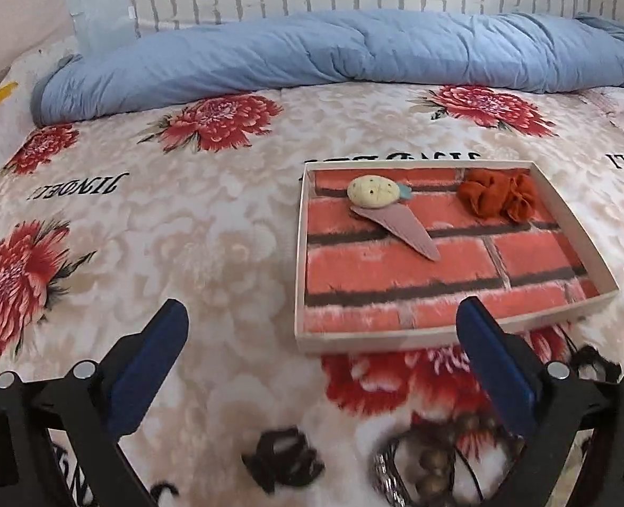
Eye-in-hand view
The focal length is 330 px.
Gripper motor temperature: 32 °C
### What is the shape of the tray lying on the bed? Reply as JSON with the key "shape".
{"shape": "rectangular"}

### What's the camera's distance to the spot seen at (281, 453) (cm)? Number only.
18.5

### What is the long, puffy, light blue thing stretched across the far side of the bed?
It looks like a rolled or bunched-up quilt.

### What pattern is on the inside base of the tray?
It has a pattern of red bricks with dark lines between them.

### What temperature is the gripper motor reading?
The gripper motor is reading 32 °C.

